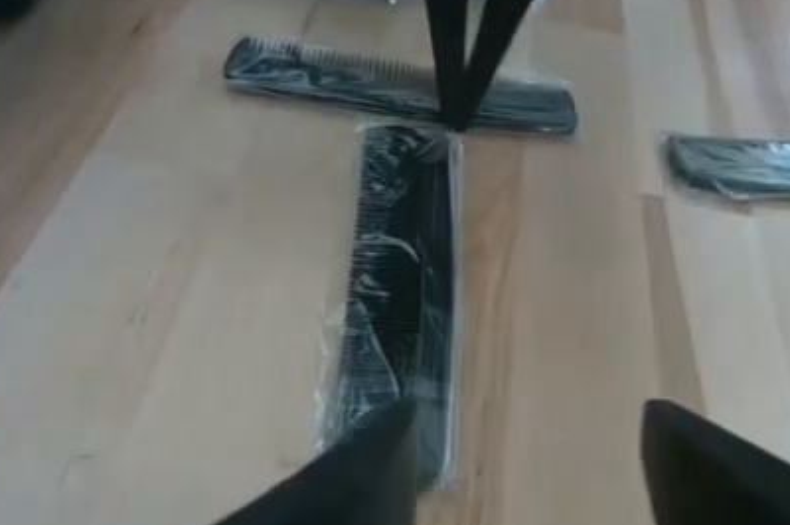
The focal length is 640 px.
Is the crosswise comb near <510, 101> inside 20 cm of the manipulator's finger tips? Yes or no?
Yes.

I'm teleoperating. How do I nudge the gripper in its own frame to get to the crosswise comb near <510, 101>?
Left by 0.1 cm / up by 4.9 cm / forward by 16.2 cm.

